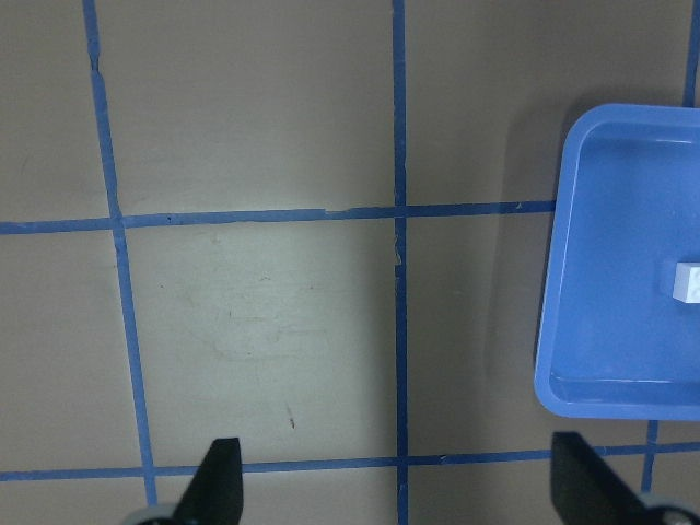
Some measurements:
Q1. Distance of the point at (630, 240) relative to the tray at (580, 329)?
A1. Just about 0.090 meters.

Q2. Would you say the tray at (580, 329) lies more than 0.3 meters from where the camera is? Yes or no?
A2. Yes.

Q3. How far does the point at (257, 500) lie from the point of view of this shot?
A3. I'd say 0.493 meters.

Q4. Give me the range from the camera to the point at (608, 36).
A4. I'd estimate 0.410 meters.

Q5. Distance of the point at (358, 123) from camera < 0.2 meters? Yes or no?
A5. No.

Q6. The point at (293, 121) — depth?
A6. 0.420 meters, roughly.

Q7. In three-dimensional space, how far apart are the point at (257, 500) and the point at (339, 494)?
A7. My estimate is 0.080 meters.

